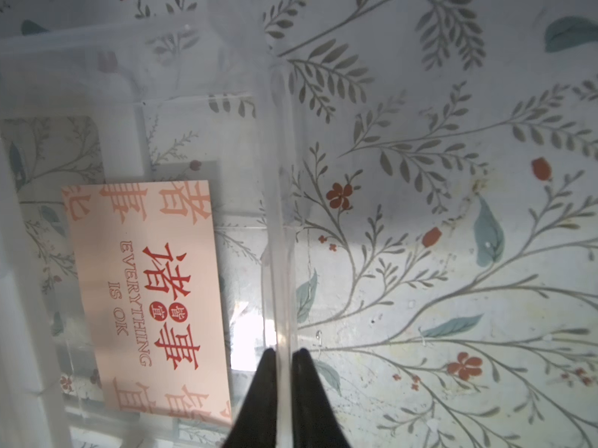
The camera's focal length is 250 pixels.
[request] How long is the pale peach postcard at its longest point? Use centimeters. Number only.
[reply] 15.2
